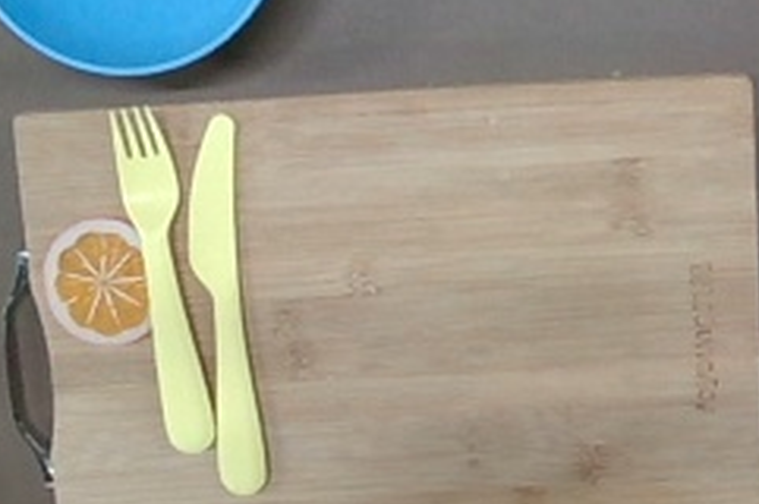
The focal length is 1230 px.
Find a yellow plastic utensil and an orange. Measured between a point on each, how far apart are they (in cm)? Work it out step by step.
Yellow plastic utensil: pixel (146, 168), depth ≈ 53.9 cm
Orange: pixel (96, 278), depth ≈ 54.6 cm
Gap across the image ≈ 5.5 cm
Depth gap = 54.6 - 53.9 = 0.7 cm
Straight-line distance = sqrt(gap across the image^2 + depth gap^2) = sqrt(5.5^2 + 0.7^2) = 5.5 cm
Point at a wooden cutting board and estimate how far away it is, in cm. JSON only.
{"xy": [502, 278], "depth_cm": 54.9}
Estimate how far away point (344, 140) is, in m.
0.542
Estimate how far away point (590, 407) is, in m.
0.557
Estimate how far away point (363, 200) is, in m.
0.545
